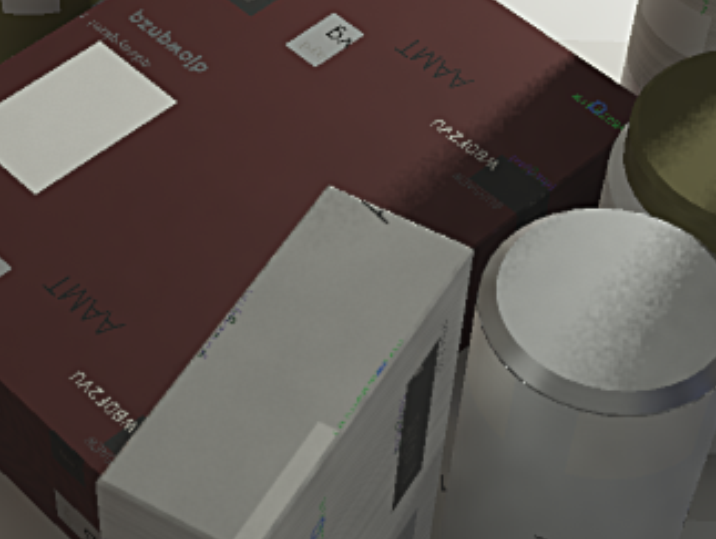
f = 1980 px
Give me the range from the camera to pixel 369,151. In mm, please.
approximately 621 mm
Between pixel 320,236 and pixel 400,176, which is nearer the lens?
pixel 320,236
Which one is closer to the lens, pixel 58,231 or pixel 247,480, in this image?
pixel 247,480
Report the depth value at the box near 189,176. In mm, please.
approximately 611 mm
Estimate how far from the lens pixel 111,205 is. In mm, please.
approximately 602 mm
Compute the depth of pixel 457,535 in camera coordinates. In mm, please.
approximately 557 mm
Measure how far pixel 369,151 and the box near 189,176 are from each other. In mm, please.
approximately 57 mm
